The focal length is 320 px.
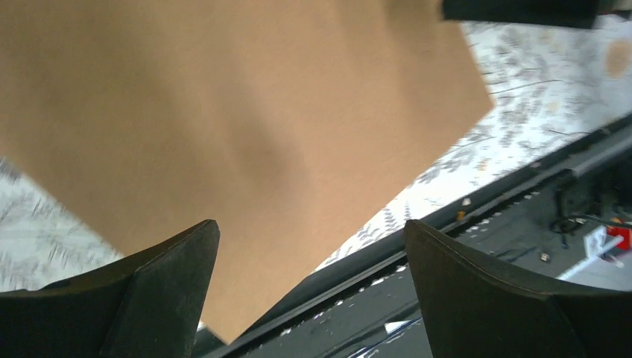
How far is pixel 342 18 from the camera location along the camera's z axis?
225 millimetres

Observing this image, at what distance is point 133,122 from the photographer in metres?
0.196

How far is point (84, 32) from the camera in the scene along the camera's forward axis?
17.9 cm

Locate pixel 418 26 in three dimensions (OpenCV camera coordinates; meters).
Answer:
(0.078, -0.120, 0.246)

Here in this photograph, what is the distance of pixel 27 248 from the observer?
192mm

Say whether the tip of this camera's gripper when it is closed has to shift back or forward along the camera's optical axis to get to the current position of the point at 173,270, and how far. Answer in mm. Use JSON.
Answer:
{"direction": "back", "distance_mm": 49}

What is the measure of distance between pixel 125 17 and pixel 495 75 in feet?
0.939

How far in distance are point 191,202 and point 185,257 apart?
0.117 metres

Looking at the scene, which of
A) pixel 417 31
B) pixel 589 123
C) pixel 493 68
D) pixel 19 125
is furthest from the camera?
pixel 589 123

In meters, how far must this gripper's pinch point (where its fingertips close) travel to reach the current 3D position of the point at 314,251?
0.114

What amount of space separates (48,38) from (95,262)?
0.443ft

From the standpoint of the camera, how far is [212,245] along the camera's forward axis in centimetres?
13.8

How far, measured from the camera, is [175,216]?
0.216 metres

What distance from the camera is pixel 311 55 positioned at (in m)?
0.224

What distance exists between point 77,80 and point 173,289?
15.5 centimetres

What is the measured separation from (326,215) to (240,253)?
7.1 cm

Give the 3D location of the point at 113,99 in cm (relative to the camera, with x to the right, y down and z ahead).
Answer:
(-12.2, -5.0, 19.0)

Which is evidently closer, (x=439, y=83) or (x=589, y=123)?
(x=439, y=83)

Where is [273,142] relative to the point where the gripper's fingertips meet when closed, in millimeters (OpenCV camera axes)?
(-29, -47, 79)

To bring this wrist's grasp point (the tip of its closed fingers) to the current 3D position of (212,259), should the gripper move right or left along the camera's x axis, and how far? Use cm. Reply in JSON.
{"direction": "left", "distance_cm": 4.3}

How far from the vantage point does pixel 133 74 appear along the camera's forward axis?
0.627 feet

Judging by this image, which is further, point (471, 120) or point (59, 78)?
point (471, 120)

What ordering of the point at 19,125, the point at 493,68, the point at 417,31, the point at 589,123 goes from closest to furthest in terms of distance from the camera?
the point at 19,125
the point at 417,31
the point at 493,68
the point at 589,123

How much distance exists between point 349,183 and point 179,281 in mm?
170

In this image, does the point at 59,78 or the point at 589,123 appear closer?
the point at 59,78

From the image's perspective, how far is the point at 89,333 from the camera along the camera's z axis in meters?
0.064

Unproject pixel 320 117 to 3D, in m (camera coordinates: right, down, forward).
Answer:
(0.002, -0.048, 0.236)
